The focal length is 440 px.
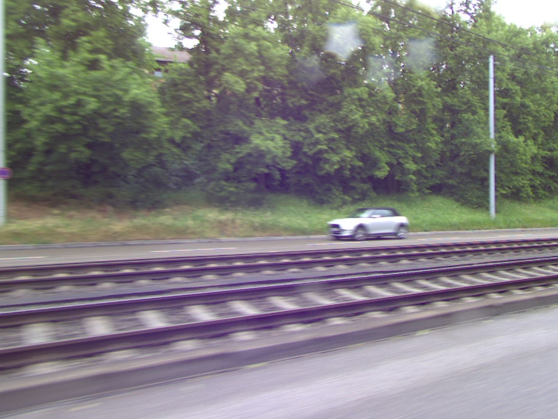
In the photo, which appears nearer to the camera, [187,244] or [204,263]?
[204,263]

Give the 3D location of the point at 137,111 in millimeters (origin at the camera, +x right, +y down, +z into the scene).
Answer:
(-5791, -3820, 17878)

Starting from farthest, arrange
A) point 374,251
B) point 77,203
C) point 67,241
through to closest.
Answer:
point 77,203 > point 67,241 > point 374,251

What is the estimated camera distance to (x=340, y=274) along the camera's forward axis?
28.8 feet

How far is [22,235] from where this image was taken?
15.4 m

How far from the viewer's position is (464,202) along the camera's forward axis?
1245 inches

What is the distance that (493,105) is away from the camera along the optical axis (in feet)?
112

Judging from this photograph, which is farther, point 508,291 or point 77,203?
point 77,203

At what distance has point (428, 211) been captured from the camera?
27510 mm

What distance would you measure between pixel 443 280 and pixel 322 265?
262 cm

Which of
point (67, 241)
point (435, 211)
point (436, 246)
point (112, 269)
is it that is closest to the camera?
point (112, 269)

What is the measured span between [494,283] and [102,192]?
61.9 ft

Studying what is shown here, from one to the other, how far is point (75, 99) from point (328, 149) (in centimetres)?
1333

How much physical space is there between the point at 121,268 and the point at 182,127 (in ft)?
42.9

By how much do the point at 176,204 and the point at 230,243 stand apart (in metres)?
6.47

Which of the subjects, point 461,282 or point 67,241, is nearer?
point 461,282

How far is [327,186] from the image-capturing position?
2559 centimetres

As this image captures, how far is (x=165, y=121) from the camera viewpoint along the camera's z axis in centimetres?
1793

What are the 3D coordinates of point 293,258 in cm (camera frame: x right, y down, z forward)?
(33, 105, 1001)

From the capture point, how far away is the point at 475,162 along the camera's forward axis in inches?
1253

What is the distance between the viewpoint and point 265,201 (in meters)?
23.5

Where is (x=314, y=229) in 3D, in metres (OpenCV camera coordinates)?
(1.70, 0.93, 21.44)

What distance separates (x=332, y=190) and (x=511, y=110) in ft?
71.1
